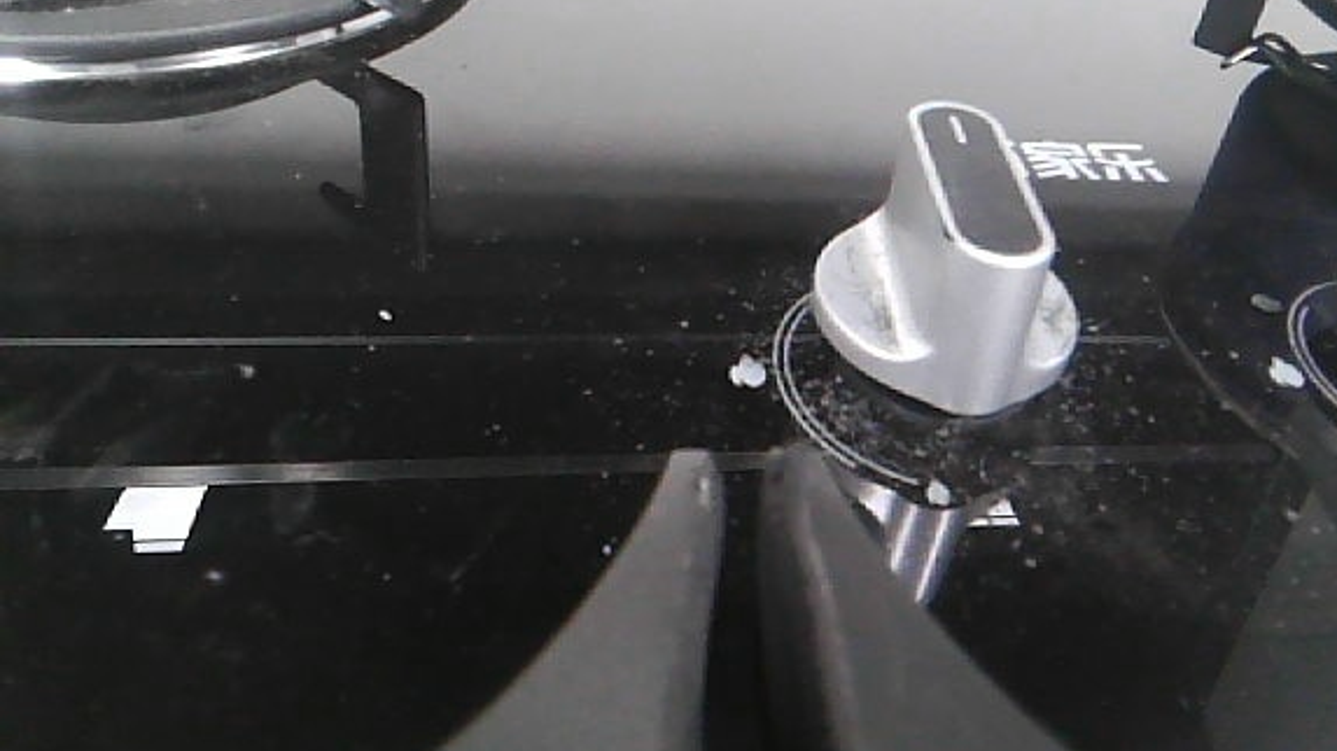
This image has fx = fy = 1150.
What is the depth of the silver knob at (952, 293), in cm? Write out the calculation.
True size ≈ 3.7 cm
Opposite edges: (894, 388), (1026, 176)
Apparent size = √((1026 − 894)² + (388 − 176)²) = 250 px
Depth = focal length × true size / apparent size = 1150 × 3.7 / 250 = 17.0 cm
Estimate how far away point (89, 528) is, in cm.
15.1
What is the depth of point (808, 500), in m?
0.093
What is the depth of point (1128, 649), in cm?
15.4
